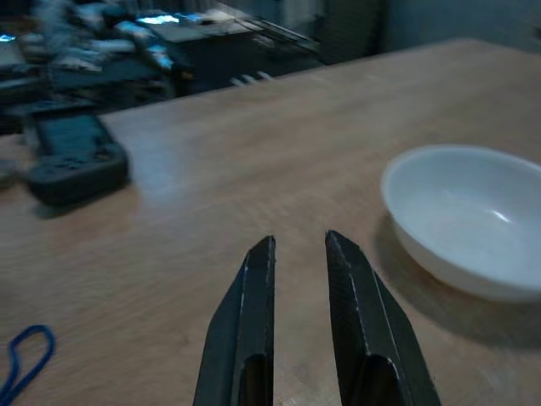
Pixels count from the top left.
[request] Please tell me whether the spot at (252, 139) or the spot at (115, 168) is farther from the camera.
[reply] spot at (252, 139)
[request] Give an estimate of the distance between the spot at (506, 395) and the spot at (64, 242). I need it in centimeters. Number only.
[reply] 33.4
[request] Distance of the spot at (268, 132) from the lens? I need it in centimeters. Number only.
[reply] 46.1
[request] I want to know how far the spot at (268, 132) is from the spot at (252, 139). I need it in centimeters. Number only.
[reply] 2.8
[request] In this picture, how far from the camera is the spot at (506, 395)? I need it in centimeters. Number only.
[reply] 19.6
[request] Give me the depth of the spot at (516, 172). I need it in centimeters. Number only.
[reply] 28.8
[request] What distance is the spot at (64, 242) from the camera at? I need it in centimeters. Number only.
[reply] 29.6
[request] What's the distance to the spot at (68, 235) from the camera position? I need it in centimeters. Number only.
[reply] 30.3
